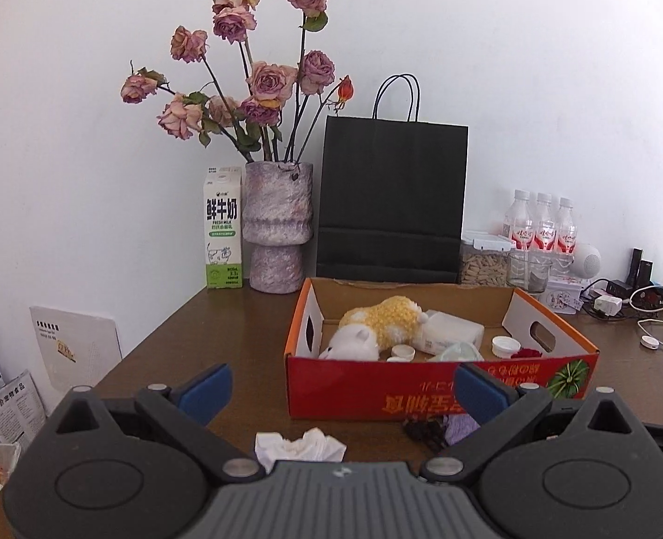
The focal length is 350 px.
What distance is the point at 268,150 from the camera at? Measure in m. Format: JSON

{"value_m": 0.562}

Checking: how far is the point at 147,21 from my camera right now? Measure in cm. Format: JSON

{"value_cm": 61.0}

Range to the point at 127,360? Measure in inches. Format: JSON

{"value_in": 14.9}

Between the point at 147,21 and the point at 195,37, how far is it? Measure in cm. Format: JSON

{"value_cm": 37.8}

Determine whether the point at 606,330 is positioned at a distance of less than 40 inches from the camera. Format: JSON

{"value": true}

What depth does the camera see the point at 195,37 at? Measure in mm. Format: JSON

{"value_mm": 442}

